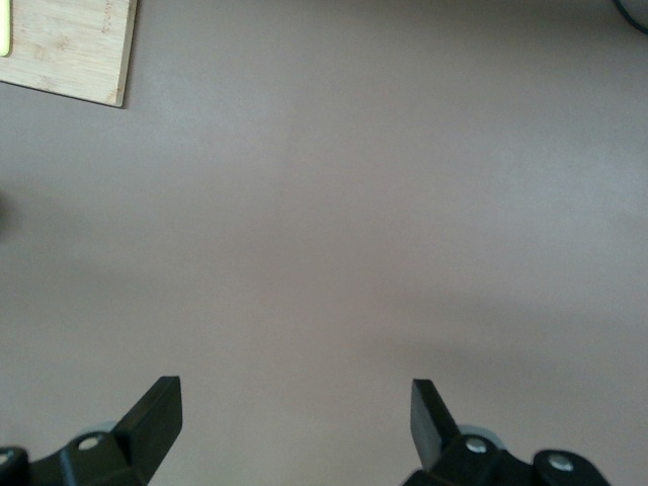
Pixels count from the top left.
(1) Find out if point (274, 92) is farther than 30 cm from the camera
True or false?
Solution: True
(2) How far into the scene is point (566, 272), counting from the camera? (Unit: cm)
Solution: 55 cm
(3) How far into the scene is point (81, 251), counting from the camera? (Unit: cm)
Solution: 57 cm
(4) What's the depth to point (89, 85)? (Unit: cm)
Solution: 52 cm
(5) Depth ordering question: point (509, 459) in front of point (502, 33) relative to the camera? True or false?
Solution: True
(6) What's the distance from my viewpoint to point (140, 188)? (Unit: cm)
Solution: 56 cm
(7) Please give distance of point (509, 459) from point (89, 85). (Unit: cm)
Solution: 62 cm
